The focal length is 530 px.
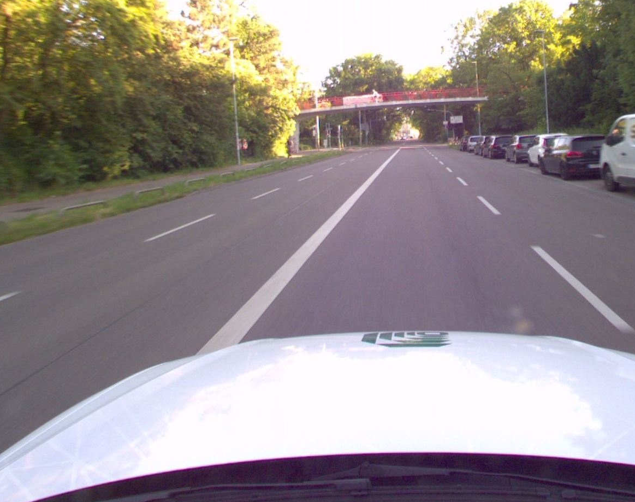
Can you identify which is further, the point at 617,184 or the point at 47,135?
the point at 47,135

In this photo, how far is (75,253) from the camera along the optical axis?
9061 mm

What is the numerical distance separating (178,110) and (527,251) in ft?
81.3

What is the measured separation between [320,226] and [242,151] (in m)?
34.0

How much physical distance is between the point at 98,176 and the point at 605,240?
2004 cm

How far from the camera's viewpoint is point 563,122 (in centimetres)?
3472

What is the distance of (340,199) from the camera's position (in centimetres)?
1313

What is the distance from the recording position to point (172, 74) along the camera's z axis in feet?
92.6

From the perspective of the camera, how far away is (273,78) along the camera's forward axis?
49441 mm

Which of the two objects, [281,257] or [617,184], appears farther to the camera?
[617,184]

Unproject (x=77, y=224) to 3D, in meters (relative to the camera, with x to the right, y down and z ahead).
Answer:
(-5.20, -0.71, 12.87)

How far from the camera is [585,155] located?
15274 millimetres

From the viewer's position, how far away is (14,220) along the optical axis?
1319cm

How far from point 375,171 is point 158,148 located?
33.8ft

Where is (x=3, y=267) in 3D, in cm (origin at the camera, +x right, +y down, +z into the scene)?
(-437, 11, 856)

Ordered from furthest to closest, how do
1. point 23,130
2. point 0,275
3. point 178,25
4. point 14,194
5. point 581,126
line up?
point 178,25 > point 581,126 > point 23,130 > point 14,194 > point 0,275

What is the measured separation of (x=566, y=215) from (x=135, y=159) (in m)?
19.9

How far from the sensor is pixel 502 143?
30608 millimetres

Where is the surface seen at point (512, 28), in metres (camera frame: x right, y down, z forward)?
(26.25, -29.12, 64.24)

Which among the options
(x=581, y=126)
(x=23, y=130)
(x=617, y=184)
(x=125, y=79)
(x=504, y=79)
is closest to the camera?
(x=617, y=184)

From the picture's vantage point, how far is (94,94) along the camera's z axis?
64.8 feet

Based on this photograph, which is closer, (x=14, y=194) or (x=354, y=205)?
(x=354, y=205)

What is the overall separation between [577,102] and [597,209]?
2486 cm
